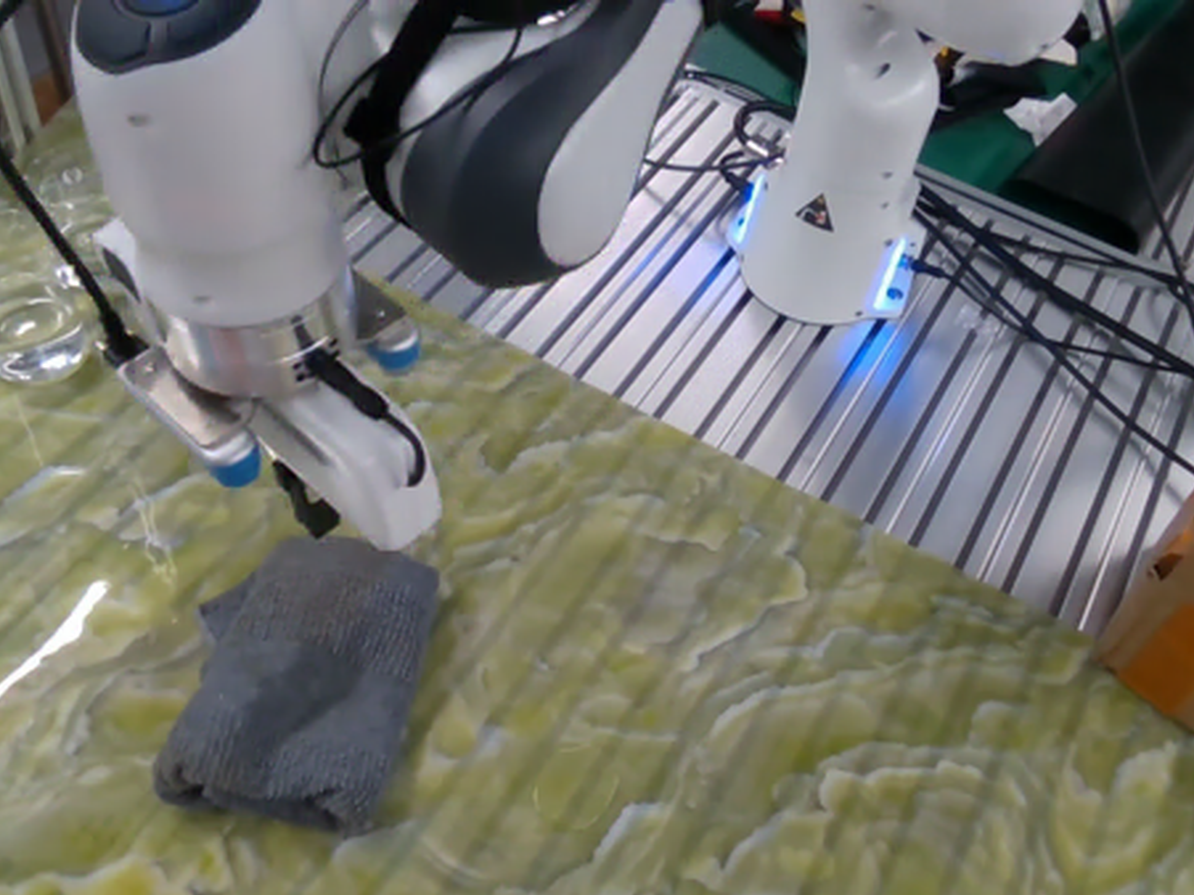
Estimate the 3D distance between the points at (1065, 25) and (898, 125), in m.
0.15
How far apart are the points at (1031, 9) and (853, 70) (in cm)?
15.5
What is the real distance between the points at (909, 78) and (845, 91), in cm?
5.3
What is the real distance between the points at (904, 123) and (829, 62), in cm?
7.8
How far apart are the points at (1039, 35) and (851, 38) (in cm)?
15.0
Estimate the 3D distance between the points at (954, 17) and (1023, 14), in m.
0.05
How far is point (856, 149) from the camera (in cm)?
98.4
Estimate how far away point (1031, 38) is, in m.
0.84
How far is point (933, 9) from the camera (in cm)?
85.9
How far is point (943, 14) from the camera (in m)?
0.86
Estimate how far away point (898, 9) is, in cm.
88.8
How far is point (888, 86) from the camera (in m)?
0.95
